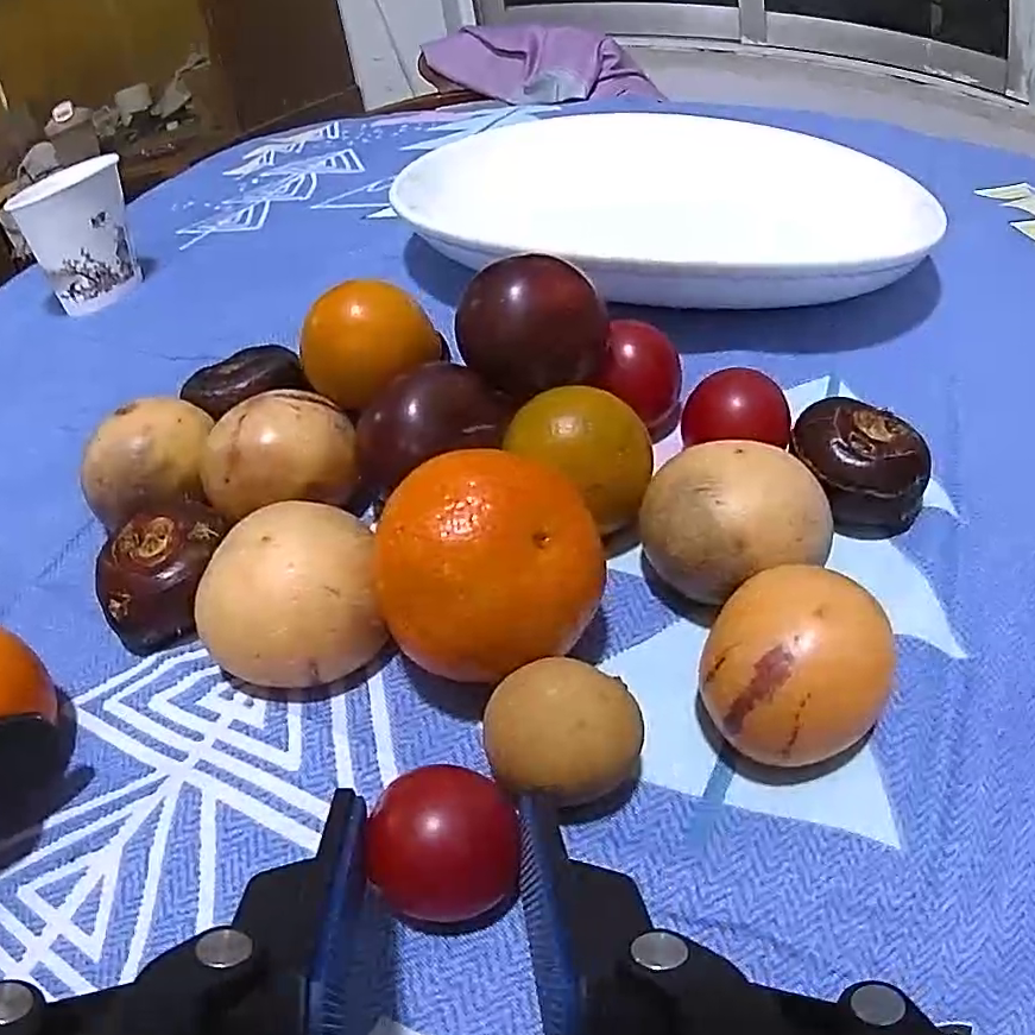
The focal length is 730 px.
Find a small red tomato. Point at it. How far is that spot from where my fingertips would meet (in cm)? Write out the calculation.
Where the fingertips would meet: at (450, 829), depth ~ 12.9 cm
Small red tomato: at (442, 827), depth ~ 11.4 cm
Ahead = object depth - fingertip depth = 11.4 - 12.9 = -1.5 cm
Right of the fingertips ~ -0.1 cm
Down from the fingertips ~ -0.5 cm
Total distance = sqrt(ahead**2 + right**2 + down**2) = sqrt((-1.5)**2 + (-0.1)**2 + (-0.5)**2) = 1.6 cm
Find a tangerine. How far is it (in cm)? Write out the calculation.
Position in the image: (488, 560)
Edges: (490, 450), (490, 682)
Size in pixels = 682 - 450 = 232 px
Actual size ~ 4.5 cm
Depth = focal length * actual size / size in pixels = 730 * 4.5 / 232 = 14.2 cm
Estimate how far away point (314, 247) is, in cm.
35.8
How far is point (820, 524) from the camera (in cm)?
14.4
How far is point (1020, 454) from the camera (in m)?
0.18
